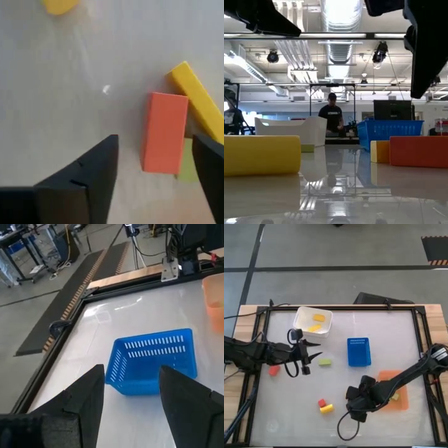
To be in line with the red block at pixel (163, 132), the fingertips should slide 0.6 centimeters to the right.
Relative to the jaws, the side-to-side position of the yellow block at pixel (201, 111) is 3.7 centimeters to the right.
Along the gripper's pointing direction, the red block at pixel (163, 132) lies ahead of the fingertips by 4.3 centimeters.
